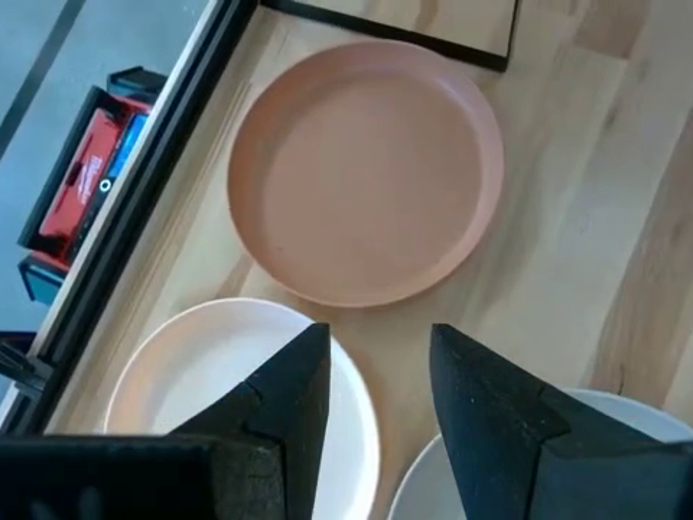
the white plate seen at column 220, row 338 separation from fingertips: 24.3 centimetres.
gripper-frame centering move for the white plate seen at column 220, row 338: Left: 9.8 centimetres and down: 10.7 centimetres.
